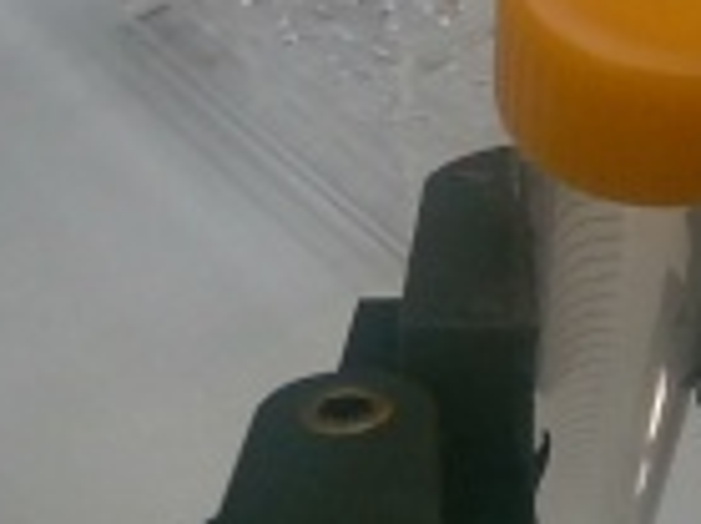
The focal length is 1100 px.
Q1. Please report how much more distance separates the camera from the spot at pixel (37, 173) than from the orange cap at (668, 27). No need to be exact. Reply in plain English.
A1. The camera's distance to the spot at pixel (37, 173) is greater than its distance to the orange cap at (668, 27) by 30 centimeters.

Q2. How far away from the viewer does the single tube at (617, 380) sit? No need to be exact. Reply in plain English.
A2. The distance from the camera to the single tube at (617, 380) is 8 centimeters.

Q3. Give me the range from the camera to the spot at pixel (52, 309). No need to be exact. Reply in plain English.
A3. Looking through the camera, the spot at pixel (52, 309) is about 32 centimeters away.

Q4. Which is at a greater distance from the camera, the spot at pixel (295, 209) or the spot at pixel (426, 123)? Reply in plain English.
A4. Between the spot at pixel (295, 209) and the spot at pixel (426, 123), the one lying at greater depth is the spot at pixel (295, 209).

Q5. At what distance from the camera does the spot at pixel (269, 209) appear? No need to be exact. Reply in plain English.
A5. In this image, the depth of the spot at pixel (269, 209) is roughly 34 centimeters.

